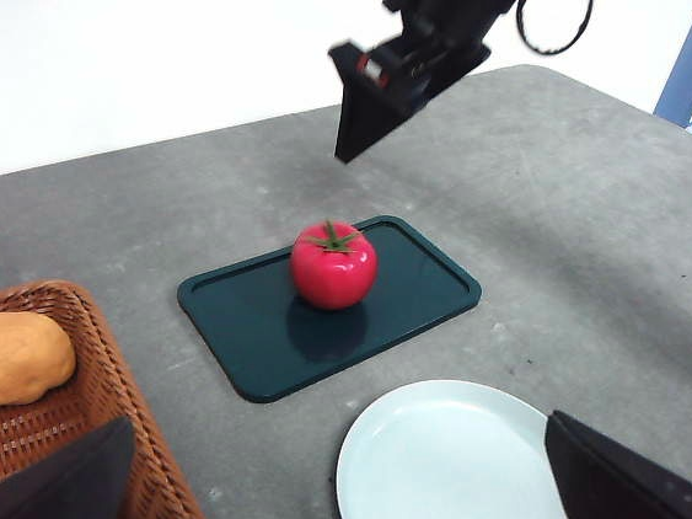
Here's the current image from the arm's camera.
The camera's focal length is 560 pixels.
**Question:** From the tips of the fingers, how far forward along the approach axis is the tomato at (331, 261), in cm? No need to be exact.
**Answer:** Roughly 36 centimetres ahead of the tips.

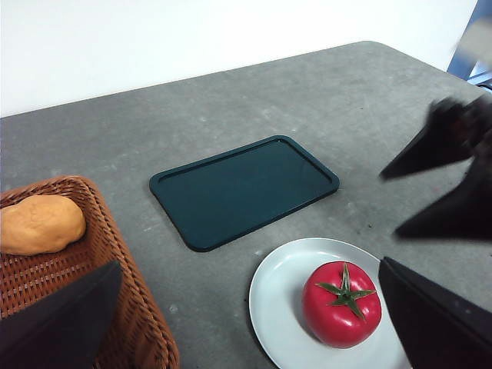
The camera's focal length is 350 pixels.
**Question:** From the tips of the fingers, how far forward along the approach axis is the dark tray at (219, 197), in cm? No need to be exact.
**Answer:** Roughly 37 centimetres ahead of the tips.

